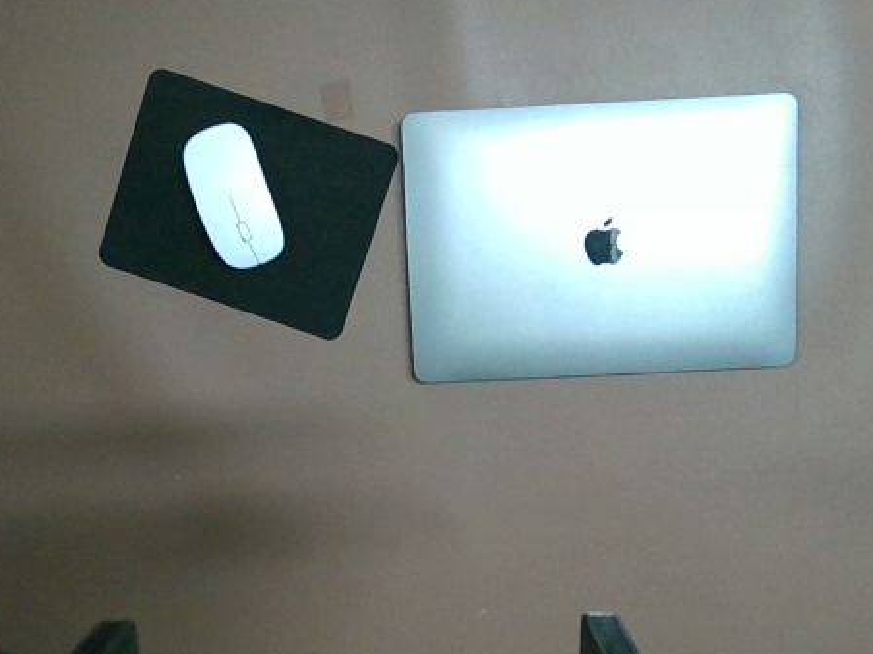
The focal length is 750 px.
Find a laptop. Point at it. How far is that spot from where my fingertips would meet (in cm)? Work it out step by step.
Where the fingertips would meet: at (363, 634), depth ≈ 16.4 cm
Laptop: at (587, 237), depth ≈ 58.5 cm
Forward = object depth − fingertip depth = 58.5 − 16.4 = 42.1 cm
Right of the fingertips ≈ 14.8 cm
Down from the fingertips ≈ -15.1 cm
Straight-line distance = √(forward² + right² + down²) = √(42.1² + 14.8² + (-15.1)²) = 47.1 cm
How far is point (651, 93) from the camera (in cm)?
57.6
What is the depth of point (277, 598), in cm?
63.6
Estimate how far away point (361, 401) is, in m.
0.61
